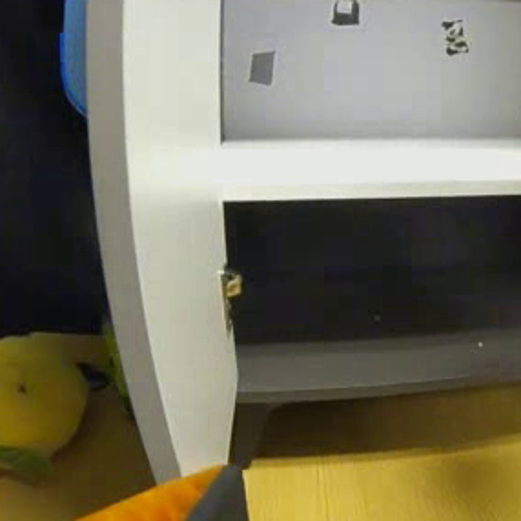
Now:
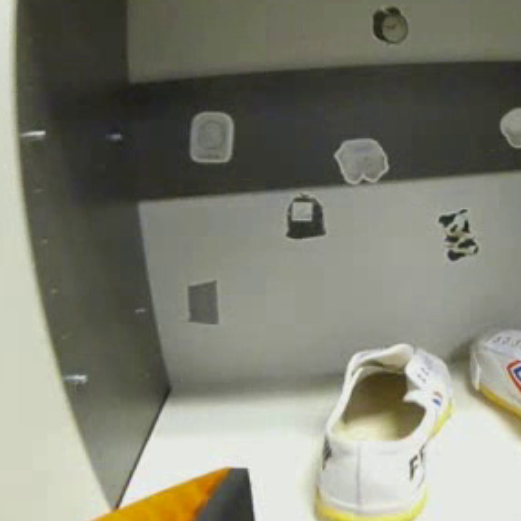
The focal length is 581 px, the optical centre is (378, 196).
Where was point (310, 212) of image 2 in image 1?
[350, 7]
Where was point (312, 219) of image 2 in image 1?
[351, 12]
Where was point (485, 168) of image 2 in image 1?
out of view
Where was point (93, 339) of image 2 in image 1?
hidden
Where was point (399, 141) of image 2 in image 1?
out of view
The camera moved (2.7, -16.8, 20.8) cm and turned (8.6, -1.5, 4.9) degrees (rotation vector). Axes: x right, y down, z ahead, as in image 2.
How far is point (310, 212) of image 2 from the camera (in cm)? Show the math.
Match in image 1: (350, 7)
Lens distortion: too large to triangulate
Depth: about 51.3 cm
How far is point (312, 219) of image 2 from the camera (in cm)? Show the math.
Match in image 1: (351, 12)
Lens distortion: too large to triangulate
Depth: about 51.3 cm
